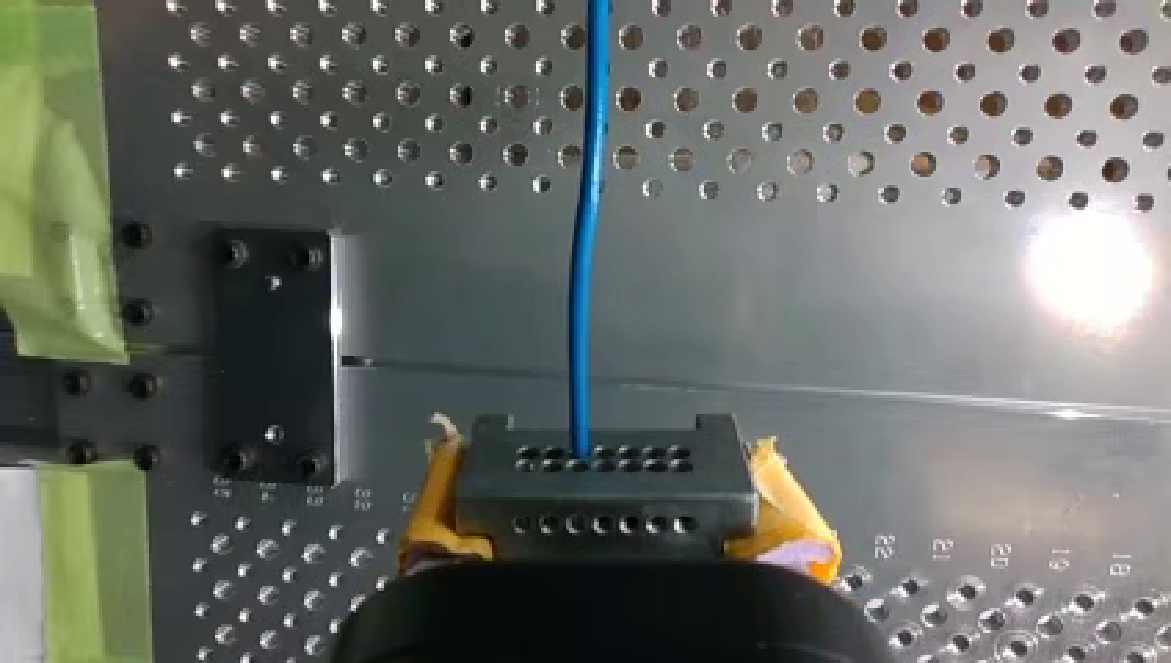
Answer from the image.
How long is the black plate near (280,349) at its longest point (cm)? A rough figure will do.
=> 10 centimeters
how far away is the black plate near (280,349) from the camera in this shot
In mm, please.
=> 322 millimeters
